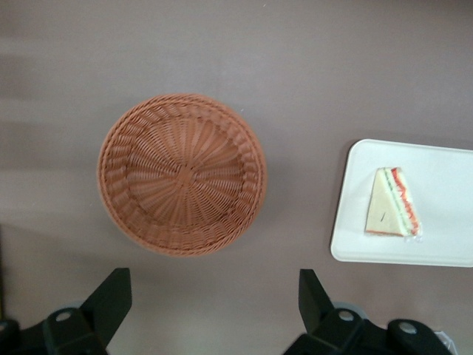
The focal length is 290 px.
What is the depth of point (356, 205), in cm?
60.3
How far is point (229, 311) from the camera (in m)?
0.640
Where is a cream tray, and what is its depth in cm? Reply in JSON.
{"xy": [443, 163], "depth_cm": 60.2}
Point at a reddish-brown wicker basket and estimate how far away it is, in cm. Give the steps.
Pixel: (182, 174)
Edge pixels: (97, 174), (266, 174)
Size in the image = 266 - 97 = 169 px
Real size ≈ 29.2 cm
Distance from the camera = focal length × real size / size in the image = 290 × 29.2 / 169 = 50.1 cm
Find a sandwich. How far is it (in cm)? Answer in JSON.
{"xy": [393, 203], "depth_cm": 54.0}
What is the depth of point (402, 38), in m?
0.535
